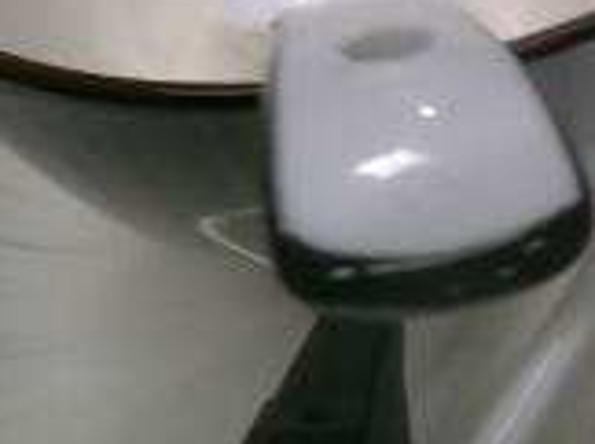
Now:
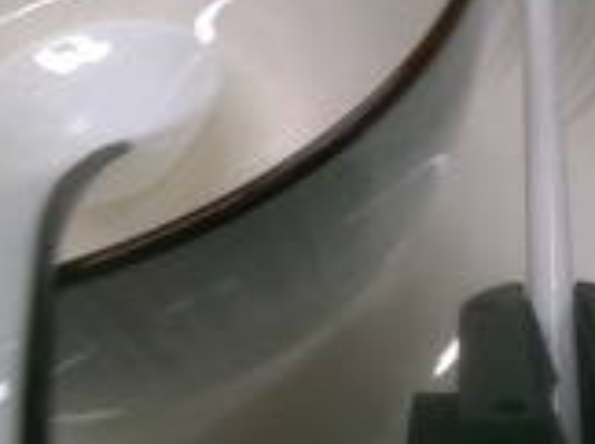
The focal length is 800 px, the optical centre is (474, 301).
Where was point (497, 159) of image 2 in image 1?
out of view
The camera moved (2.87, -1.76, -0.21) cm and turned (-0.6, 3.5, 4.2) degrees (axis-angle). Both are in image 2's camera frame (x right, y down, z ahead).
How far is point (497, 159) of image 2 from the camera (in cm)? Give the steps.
Same point in image 1: out of view, so can't triangulate
Estimated depth ≈ 16.1 cm
